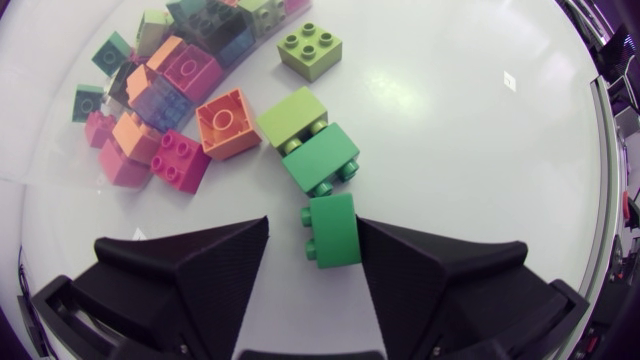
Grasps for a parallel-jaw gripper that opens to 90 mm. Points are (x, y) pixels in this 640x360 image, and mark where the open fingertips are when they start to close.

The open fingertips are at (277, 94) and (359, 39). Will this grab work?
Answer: Yes

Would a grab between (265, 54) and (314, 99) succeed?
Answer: No

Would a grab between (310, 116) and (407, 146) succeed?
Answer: No

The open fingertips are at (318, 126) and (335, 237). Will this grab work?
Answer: No

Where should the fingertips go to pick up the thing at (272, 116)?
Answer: [[278, 197], [374, 159]]

